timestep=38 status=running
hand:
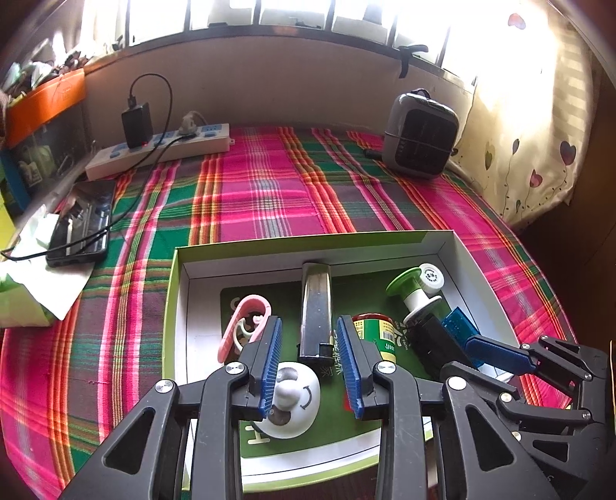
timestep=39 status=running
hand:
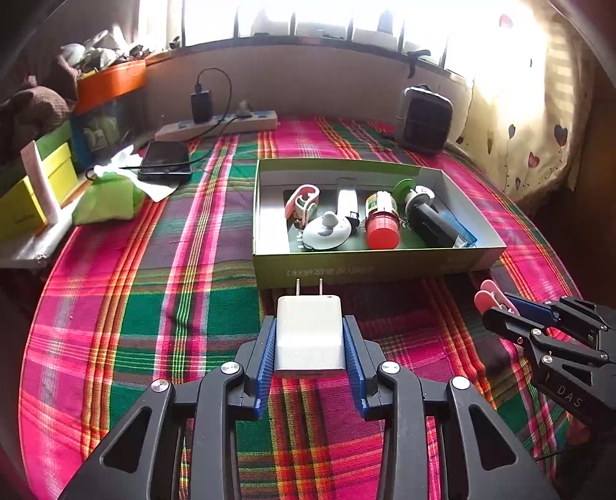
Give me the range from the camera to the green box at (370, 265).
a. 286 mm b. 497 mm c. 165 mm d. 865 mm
c. 165 mm

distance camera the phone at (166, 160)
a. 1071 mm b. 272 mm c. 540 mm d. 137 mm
b. 272 mm

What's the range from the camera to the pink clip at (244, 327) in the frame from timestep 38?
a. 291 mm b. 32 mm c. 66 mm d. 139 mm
d. 139 mm

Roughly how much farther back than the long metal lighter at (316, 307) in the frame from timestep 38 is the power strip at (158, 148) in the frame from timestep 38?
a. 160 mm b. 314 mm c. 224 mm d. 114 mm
d. 114 mm

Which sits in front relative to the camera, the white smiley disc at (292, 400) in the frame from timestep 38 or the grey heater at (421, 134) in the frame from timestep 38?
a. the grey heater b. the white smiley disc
b. the white smiley disc

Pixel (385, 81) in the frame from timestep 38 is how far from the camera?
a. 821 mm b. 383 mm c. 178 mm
b. 383 mm

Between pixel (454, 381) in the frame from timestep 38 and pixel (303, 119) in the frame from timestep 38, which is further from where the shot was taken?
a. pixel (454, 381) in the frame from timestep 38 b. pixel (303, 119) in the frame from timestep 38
b. pixel (303, 119) in the frame from timestep 38

